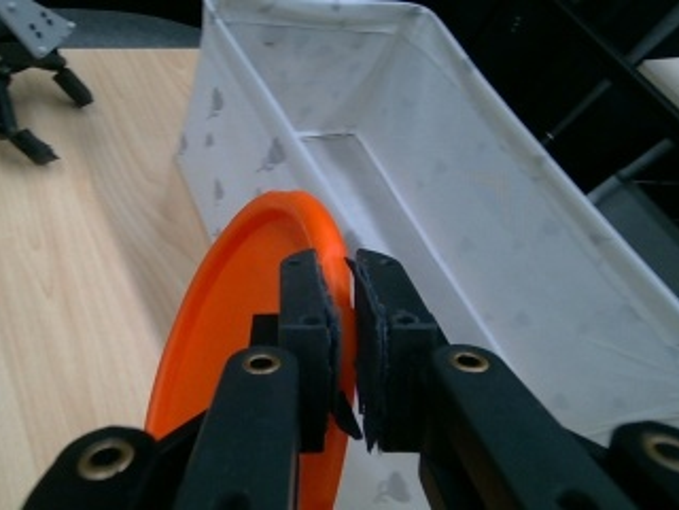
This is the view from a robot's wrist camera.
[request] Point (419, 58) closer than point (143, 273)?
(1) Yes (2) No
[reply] (2)
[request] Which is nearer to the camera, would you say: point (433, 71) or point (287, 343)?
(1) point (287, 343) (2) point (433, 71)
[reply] (1)
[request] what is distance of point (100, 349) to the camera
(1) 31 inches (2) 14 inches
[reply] (2)
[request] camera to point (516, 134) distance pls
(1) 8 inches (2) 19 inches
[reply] (2)
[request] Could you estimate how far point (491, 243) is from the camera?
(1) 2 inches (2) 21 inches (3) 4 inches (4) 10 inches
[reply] (2)
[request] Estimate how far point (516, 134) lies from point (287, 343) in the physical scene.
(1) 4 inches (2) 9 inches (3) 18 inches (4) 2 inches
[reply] (3)
